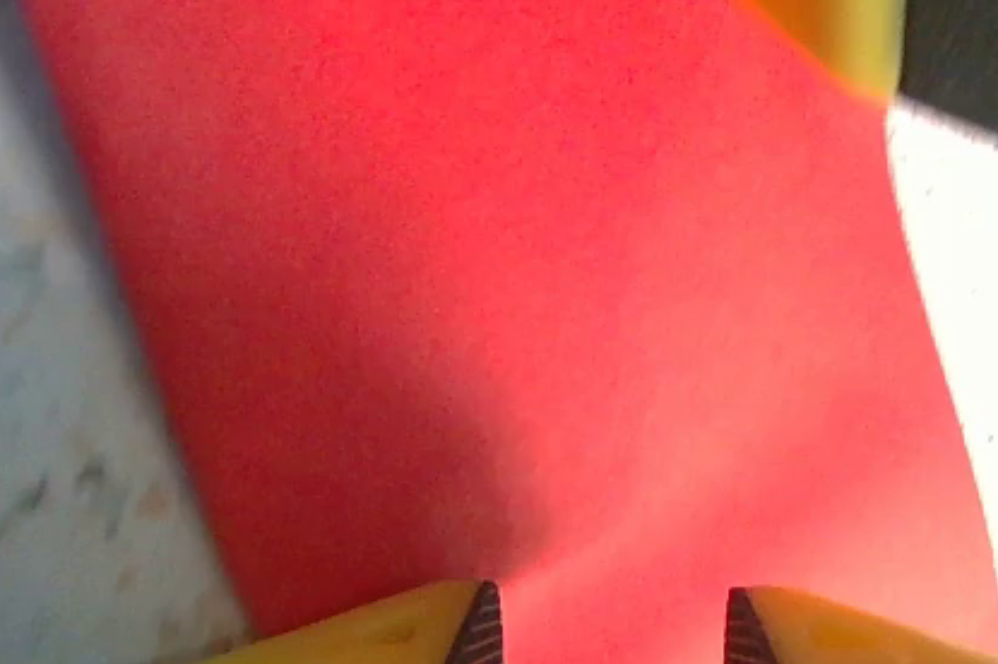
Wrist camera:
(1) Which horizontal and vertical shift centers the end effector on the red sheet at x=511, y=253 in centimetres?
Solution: 1.0 cm left, 3.6 cm up.
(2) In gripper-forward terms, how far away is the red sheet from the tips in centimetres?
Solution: Approximately 1.2 cm.
